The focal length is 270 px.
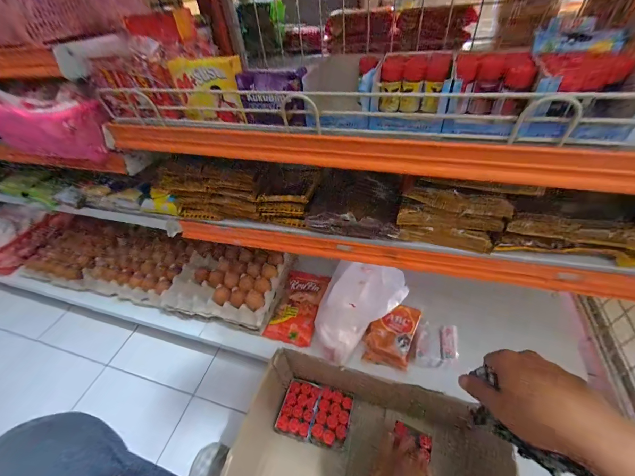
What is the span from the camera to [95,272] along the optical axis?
874 mm

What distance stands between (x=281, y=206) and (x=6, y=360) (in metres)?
1.434

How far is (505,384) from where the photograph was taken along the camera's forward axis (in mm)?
268

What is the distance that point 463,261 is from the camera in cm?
41.5

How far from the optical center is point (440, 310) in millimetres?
625

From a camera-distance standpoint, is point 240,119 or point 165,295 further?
point 165,295

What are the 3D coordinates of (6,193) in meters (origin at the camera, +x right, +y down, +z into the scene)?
(-0.750, -0.108, 0.655)

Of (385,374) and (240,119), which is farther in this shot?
(385,374)

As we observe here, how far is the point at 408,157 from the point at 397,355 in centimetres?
44.7

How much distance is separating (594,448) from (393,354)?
0.405 meters

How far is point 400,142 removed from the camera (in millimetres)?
310

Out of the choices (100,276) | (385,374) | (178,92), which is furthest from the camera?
(100,276)

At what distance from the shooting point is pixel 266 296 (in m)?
0.687

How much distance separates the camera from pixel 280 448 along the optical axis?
1.912ft

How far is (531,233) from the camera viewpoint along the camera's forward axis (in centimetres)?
34.9

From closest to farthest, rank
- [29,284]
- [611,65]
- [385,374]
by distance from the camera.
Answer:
[611,65], [385,374], [29,284]

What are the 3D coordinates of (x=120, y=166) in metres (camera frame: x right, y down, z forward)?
(-0.359, -0.131, 0.496)

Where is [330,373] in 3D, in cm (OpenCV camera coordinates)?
(3.3, 32.5, 64.7)

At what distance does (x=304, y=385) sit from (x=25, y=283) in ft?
3.867

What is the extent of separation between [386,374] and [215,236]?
472 millimetres

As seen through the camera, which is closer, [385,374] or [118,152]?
[118,152]

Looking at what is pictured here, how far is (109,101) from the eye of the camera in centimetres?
40.4

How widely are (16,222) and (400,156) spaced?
1.341m
